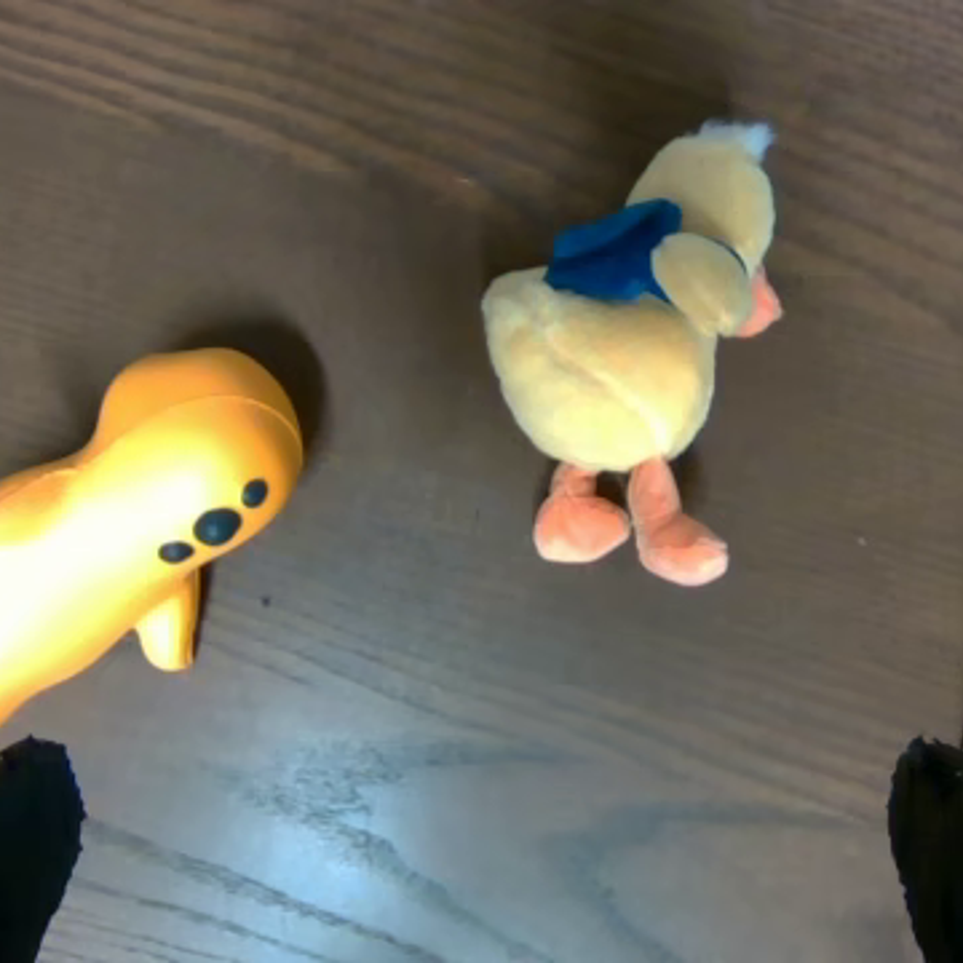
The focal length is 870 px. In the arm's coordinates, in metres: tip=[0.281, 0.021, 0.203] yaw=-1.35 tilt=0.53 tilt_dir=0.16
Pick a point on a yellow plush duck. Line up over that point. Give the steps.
Yellow plush duck: pixel (608, 322)
Spot straight below the gripper: (449, 619)
Gap right in the picture ≈ 0.044 m
Gap up in the picture ≈ 0.091 m
Picture right, in the arm's axes = (cos(yaw), sin(yaw)) = (cos(-1.35), sin(-1.35)) = (0.219, -0.976)
Picture up, in the arm's axes = (-sin(yaw), cos(yaw)) = (0.976, 0.219)
Move = gap right · picture right + gap up · picture up = 0.044 · (0.219, -0.976) + 0.091 · (0.976, 0.219) = (0.098, -0.023) m
Goal = tip + move = (0.281, 0.021) + (0.098, -0.023) = (0.379, -0.002) m
Length of the move = √(0.098² + (-0.023)²) = 0.101 m
Lined up before moving (within 0.02 m)? 0.101 ≥ 0.02, so no
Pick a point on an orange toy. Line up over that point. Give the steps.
Orange toy: pixel (54, 565)
Spot straight below the gripper: (449, 619)
Gap right in the picture ≈ -0.113 m
Gap up in the picture ≈ 0.019 m
Picture right, in the arm's axes = (cos(yaw), sin(yaw)) = (cos(-1.35), sin(-1.35)) = (0.219, -0.976)
Picture up, in the arm's axes = (-sin(yaw), cos(yaw)) = (0.976, 0.219)
Move = gap right · picture right + gap up · picture up = -0.113 · (0.219, -0.976) + 0.019 · (0.976, 0.219) = (-0.006, 0.114) m
Goal = tip + move = (0.281, 0.021) + (-0.006, 0.114) = (0.275, 0.135) m
Length of the move = √((-0.006)² + 0.114²) = 0.114 m
Lined up before moving (within 0.02 m)? 0.114 ≥ 0.02, so no
